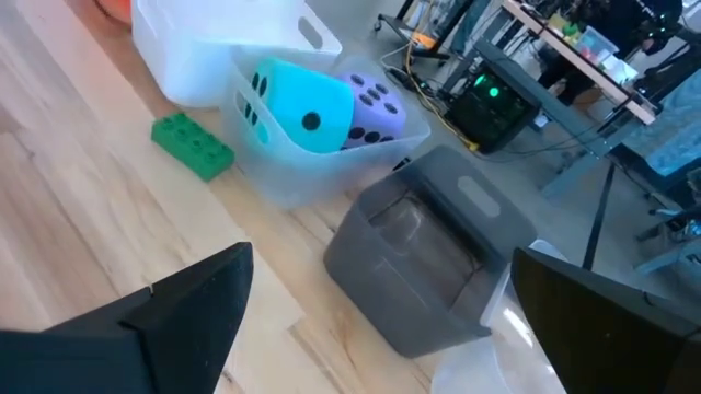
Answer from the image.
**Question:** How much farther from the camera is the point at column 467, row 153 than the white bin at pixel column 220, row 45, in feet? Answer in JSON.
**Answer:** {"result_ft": 7.6}

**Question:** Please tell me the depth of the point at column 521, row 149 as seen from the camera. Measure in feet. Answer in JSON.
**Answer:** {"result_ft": 9.9}

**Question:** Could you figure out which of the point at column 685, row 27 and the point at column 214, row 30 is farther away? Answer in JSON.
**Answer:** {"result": "point at column 685, row 27"}

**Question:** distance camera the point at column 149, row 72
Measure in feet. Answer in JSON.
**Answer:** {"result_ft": 1.2}

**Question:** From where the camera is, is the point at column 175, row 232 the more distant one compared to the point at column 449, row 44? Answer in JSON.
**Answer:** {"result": false}

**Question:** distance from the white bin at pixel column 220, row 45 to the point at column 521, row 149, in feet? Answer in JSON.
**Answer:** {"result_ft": 10.4}

